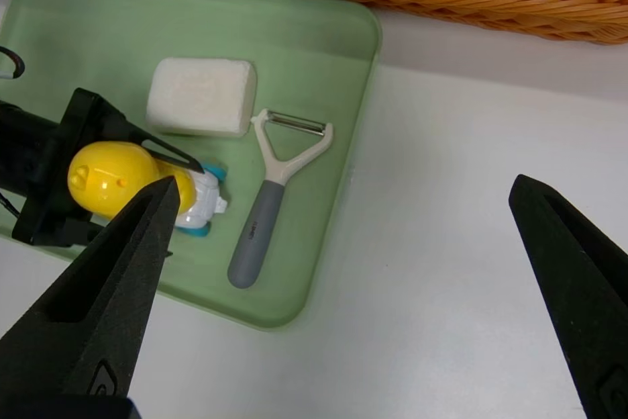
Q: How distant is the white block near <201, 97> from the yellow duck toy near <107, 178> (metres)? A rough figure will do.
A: 0.12m
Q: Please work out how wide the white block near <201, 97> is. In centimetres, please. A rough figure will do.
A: 6cm
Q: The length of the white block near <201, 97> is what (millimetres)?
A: 89mm
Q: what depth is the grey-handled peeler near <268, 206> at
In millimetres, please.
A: 333mm
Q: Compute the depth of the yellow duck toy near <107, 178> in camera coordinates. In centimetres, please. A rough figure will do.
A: 26cm
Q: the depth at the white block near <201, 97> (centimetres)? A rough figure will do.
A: 35cm
